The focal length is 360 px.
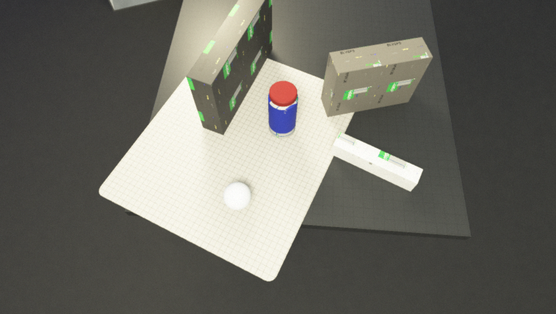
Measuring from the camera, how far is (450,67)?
2.119 meters

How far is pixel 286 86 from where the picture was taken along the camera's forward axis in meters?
0.721

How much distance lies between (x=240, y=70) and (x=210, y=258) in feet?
3.477

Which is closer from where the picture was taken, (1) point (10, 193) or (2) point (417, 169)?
(2) point (417, 169)

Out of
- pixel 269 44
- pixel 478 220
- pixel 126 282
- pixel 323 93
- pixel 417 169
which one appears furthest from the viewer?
pixel 478 220

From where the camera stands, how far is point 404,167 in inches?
29.41

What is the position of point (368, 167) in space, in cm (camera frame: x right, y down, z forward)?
(19.3, 2.3, 77.6)

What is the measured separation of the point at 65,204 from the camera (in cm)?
171.3

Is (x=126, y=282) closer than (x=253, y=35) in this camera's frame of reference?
No

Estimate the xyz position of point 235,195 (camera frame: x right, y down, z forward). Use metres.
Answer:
(-0.083, 0.075, 0.703)

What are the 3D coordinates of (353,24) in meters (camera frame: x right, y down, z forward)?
(0.207, -0.363, 0.995)

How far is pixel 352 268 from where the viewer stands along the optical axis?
5.215 ft

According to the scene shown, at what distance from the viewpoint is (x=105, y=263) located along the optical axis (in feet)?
5.215

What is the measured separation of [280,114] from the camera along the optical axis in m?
0.735

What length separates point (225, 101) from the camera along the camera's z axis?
30.16 inches

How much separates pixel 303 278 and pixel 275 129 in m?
0.980

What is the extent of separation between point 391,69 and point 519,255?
136.8 centimetres

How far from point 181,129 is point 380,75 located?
1.488ft

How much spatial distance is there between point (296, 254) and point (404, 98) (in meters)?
0.975

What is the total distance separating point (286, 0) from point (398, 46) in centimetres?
42.3

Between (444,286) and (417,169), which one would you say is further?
(444,286)

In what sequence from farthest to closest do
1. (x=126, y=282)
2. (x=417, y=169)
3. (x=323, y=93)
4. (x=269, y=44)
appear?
1. (x=126, y=282)
2. (x=269, y=44)
3. (x=323, y=93)
4. (x=417, y=169)

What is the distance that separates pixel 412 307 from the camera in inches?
59.82
